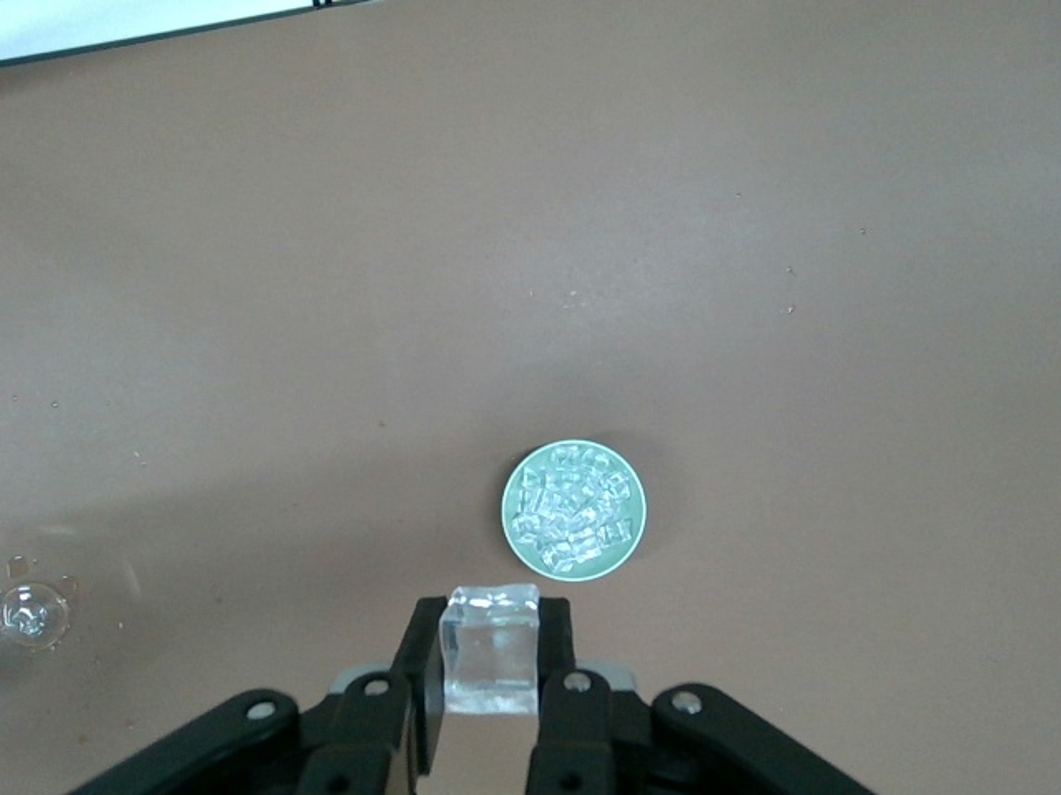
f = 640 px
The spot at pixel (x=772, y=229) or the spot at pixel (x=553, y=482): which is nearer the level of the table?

The spot at pixel (x=772, y=229)

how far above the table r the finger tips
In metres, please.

Around 0.476 m

